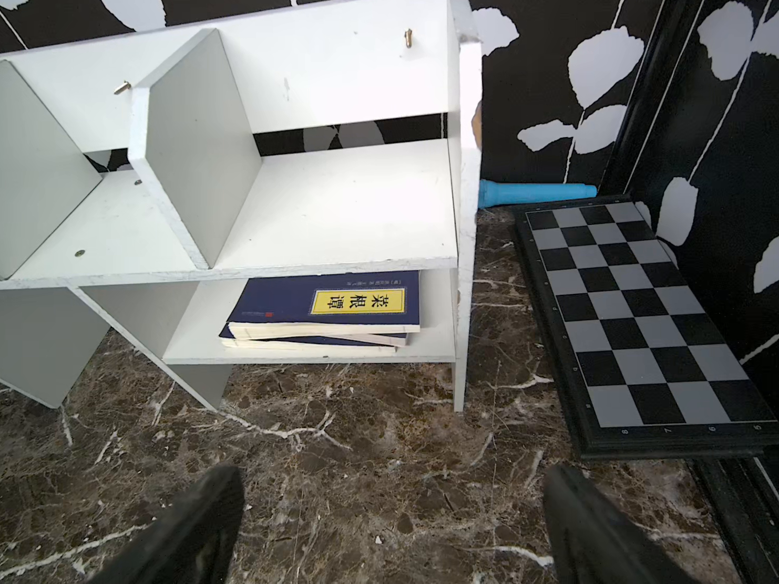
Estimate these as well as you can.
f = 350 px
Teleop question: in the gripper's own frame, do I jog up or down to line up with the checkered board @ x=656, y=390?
Down.
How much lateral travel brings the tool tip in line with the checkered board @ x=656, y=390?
11 inches to the right.
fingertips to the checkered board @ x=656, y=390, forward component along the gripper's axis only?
9 inches.
